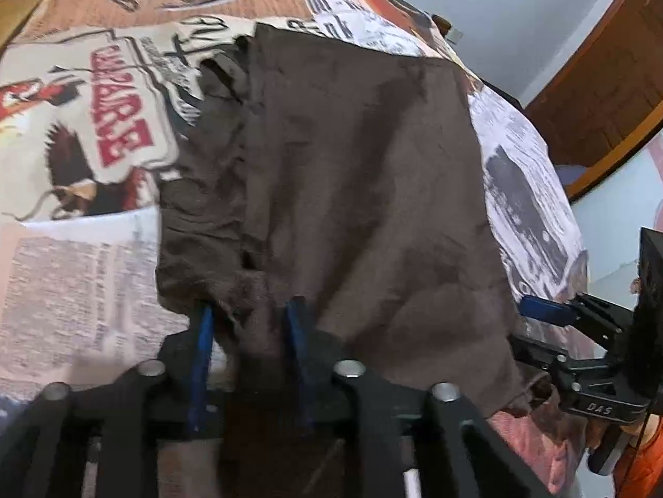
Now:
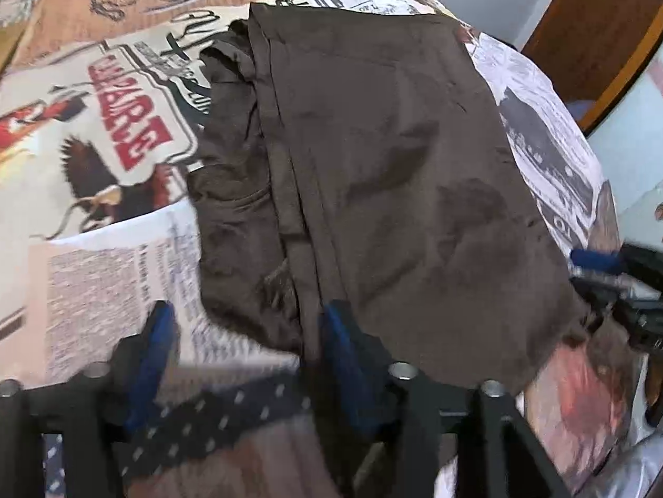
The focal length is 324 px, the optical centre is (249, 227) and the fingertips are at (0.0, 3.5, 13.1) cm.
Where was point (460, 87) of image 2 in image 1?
[449, 139]
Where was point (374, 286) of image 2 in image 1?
[321, 322]
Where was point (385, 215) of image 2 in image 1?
[345, 256]
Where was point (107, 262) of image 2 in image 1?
[69, 253]
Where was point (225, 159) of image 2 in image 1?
[199, 173]
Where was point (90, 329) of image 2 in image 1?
[43, 315]
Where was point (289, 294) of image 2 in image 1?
[237, 316]
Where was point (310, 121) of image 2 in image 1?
[290, 150]
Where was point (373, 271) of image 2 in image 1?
[322, 308]
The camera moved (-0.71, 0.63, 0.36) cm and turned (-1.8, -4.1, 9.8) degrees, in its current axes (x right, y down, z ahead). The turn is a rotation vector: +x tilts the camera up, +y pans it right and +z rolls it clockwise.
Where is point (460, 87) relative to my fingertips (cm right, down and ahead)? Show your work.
Match in image 1: (449, 139)
Lens distortion: too large to triangulate
Estimated depth ≈ 21.9 cm
Right of the camera ≈ 18.4 cm
Down from the camera ≈ -12.2 cm
Offset = (right, down, depth) − fingertips = (18.4, -12.2, 21.9) − (0.0, 3.5, 13.1) = (18.4, -15.7, 8.8) cm
Between the fingers? no
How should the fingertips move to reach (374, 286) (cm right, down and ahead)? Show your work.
Match in image 1: (321, 322)
Lens distortion: too large to triangulate
Estimated depth ≈ 13.5 cm
Right of the camera ≈ 5.6 cm
Down from the camera ≈ 2.6 cm
Offset = (right, down, depth) − fingertips = (5.6, 2.6, 13.5) − (0.0, 3.5, 13.1) = (5.6, -0.9, 0.4) cm
Between the fingers? no
